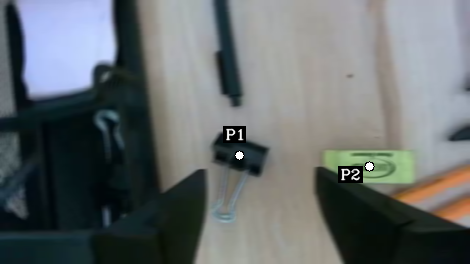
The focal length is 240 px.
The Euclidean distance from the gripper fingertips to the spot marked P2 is 0.072 m.
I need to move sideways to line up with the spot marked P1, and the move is 0.009 m left.
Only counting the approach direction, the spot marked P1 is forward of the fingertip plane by 0.036 m.
